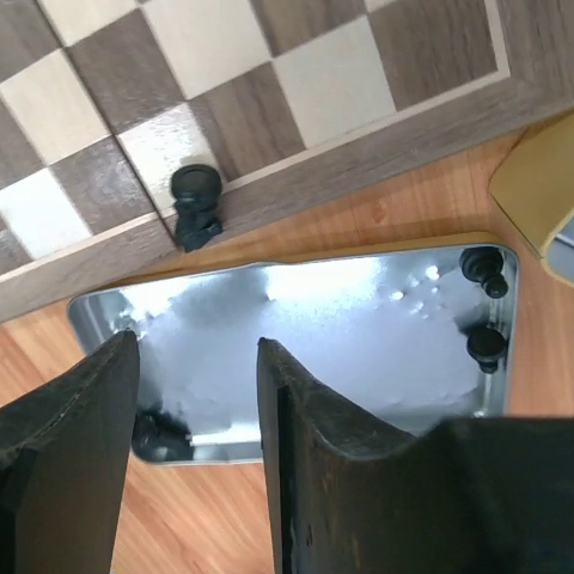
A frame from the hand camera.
the shiny tin @ (336, 323) forward separation from the fingertips along the approach axis = 5.7 cm
required lateral move for the shiny tin @ (336, 323) = right
